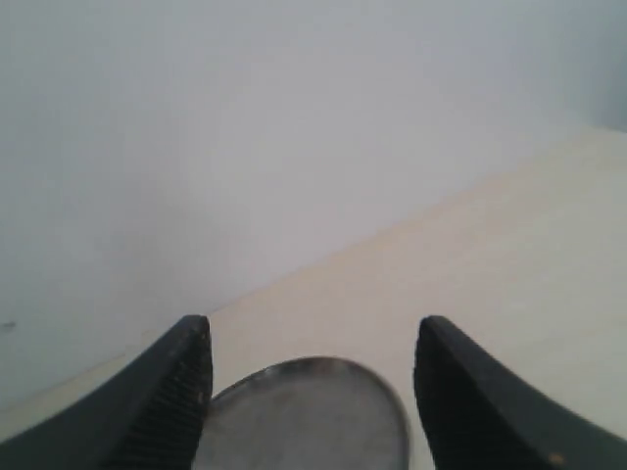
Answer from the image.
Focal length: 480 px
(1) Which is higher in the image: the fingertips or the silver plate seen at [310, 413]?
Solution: The fingertips are higher in the image.
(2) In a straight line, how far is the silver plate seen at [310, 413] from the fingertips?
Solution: 35.5 cm away.
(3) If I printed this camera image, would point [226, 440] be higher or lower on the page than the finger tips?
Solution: Point [226, 440] is lower in the camera image.
